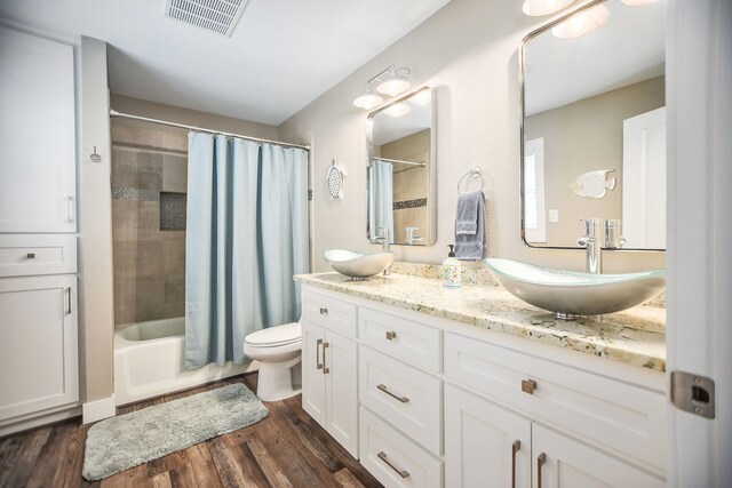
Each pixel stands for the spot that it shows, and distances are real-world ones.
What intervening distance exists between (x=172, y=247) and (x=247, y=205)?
3.01ft

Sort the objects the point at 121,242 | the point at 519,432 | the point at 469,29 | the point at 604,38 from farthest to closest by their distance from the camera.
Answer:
the point at 121,242
the point at 469,29
the point at 604,38
the point at 519,432

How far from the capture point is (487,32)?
59.5 inches

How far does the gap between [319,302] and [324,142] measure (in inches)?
58.5

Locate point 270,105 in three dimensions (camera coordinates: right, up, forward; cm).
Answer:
(-84, 122, 291)

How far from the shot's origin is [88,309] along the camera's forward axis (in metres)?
1.93

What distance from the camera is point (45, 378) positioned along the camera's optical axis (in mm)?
1849

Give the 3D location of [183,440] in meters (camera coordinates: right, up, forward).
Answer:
(-0.96, -1.04, 1.74)

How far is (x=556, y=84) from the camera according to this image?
131cm

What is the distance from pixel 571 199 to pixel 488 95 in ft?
2.02

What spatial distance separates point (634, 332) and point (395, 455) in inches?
37.2

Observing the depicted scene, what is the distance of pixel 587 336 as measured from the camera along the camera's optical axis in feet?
2.48

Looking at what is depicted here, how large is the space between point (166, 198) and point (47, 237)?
1122mm

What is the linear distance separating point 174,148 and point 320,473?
2.80 metres

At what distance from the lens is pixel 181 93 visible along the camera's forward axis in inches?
105

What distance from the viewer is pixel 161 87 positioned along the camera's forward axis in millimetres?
2553

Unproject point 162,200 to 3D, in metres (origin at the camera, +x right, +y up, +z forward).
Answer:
(-1.79, 0.38, 2.90)

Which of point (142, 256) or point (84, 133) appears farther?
point (142, 256)

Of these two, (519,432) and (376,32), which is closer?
(519,432)

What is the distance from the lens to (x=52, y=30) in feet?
6.00

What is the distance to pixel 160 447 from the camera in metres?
1.68

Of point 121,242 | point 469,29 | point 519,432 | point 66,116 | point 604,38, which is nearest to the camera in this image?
point 519,432

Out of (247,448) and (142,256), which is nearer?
(247,448)
